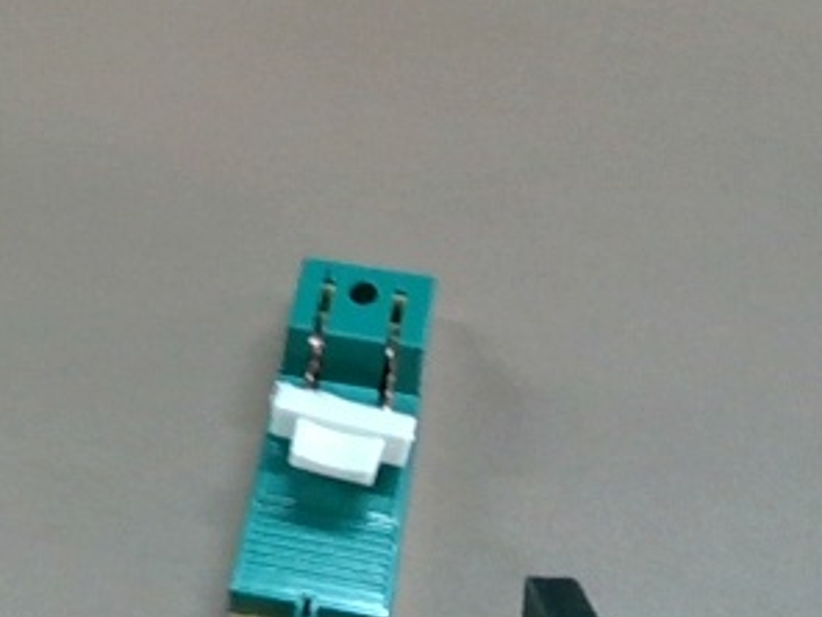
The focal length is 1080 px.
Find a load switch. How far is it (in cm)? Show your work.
Location: (340, 454)
Endpoints: (262, 442), (415, 468)
Size in pixels = √((415 − 262)² + (468 − 442)²) = 155 px
Actual size ≈ 4.4 cm
Depth = focal length × actual size ÷ size in pixels = 1080 × 4.4 ÷ 155 = 30.7 cm
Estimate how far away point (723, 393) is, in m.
0.350
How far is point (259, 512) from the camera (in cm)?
29.4
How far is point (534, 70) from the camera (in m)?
0.450
